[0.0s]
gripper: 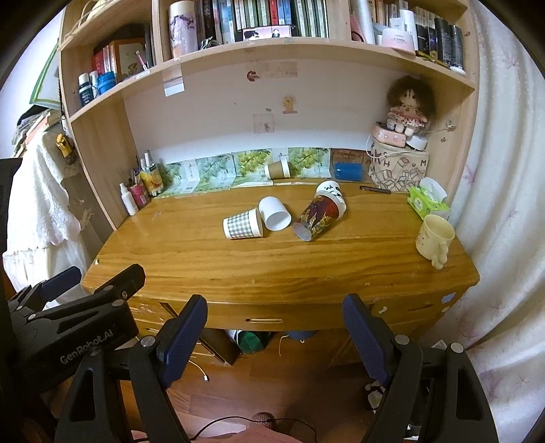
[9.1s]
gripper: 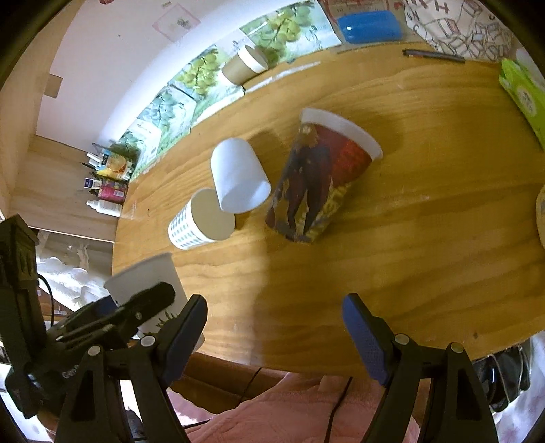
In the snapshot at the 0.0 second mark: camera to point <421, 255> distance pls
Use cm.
about 43.1 cm
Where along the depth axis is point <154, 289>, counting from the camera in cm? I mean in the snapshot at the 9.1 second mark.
about 13.1 cm
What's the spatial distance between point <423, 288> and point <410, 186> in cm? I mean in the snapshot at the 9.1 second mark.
about 10.5 cm
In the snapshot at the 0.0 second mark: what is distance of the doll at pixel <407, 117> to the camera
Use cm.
about 49.1 cm
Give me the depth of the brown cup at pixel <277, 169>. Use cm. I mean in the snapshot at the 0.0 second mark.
about 70.8 cm
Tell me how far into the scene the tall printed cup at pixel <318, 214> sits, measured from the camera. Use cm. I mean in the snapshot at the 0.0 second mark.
about 47.5 cm
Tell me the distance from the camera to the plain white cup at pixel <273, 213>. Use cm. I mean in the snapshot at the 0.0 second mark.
about 50.5 cm
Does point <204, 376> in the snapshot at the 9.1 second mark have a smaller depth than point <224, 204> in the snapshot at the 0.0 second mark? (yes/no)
no
